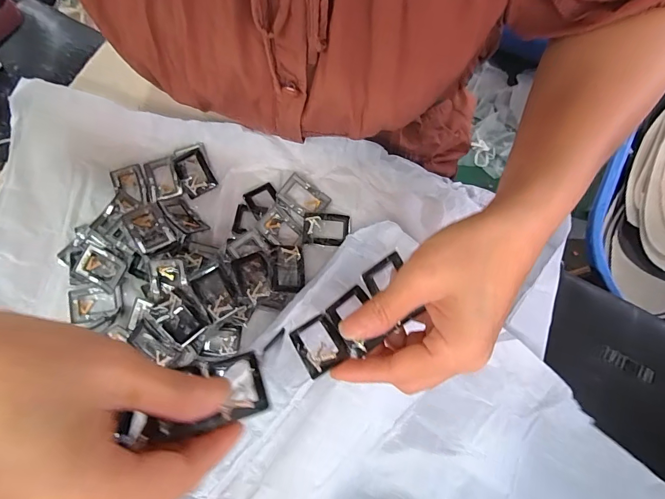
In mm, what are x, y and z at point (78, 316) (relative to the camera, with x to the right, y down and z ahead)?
(-212, 56, 312)

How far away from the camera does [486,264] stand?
18.9 cm

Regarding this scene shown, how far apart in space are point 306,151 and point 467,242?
19.8cm

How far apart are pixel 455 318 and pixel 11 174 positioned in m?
0.380

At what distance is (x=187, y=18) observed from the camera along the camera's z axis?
21.5 centimetres

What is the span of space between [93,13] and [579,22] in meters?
0.307

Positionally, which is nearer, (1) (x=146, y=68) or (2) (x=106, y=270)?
(1) (x=146, y=68)

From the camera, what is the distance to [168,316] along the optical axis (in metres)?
0.288

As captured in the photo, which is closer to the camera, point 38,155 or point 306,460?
point 306,460

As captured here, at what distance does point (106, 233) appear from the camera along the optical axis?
318mm

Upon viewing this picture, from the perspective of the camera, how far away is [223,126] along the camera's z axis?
13.15 inches

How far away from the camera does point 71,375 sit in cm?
13.1

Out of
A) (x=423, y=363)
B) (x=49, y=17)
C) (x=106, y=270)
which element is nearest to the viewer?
(x=423, y=363)

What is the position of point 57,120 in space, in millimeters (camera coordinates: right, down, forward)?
(-245, -115, 334)

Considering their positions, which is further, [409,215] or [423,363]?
[409,215]

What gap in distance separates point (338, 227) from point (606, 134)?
0.647 feet

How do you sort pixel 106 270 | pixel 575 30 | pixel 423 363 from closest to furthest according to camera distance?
1. pixel 423 363
2. pixel 575 30
3. pixel 106 270

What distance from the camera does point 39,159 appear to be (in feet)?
1.095

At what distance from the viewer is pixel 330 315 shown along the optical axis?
245 millimetres

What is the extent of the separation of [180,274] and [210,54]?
0.163m

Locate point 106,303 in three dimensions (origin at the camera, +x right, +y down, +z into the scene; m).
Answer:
(-0.193, 0.046, 0.320)

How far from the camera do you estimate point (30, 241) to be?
32.5 cm

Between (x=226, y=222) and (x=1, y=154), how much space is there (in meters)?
0.267
